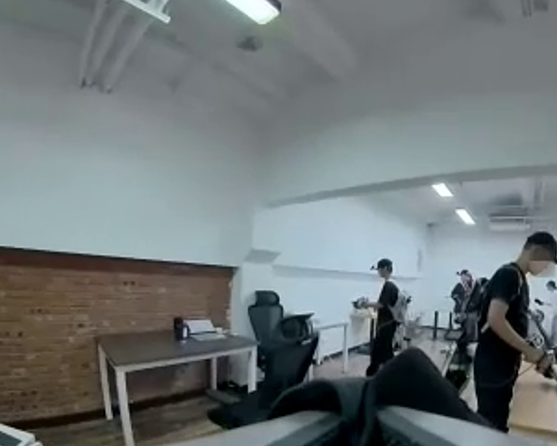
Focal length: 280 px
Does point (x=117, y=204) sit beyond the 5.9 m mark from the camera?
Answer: no
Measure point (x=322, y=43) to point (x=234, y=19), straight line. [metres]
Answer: 0.727
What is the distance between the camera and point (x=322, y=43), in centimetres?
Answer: 214.4
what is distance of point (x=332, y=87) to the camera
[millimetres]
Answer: 2636
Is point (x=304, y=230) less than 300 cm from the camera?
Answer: no
